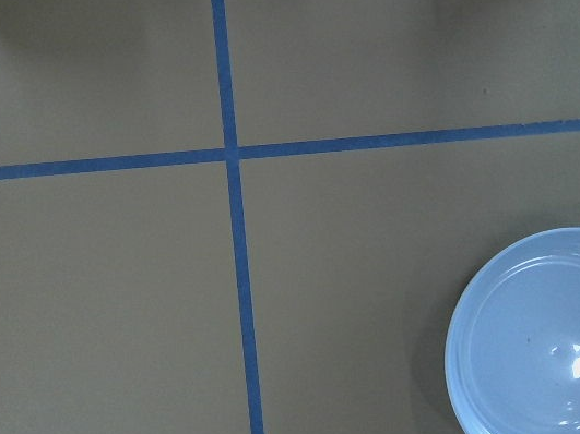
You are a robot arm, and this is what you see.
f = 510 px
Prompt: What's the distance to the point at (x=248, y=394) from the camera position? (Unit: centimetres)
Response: Maybe 38.9 cm.

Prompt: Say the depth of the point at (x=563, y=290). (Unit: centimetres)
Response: Maybe 40.4 cm.

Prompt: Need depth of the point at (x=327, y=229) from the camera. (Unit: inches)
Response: Depth: 15.5 in.

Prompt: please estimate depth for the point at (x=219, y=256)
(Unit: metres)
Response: I'd estimate 0.387 m.

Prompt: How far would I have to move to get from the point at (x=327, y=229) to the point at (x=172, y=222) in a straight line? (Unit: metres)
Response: Somewhere around 0.119 m.

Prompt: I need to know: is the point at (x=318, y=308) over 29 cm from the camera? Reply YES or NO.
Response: YES

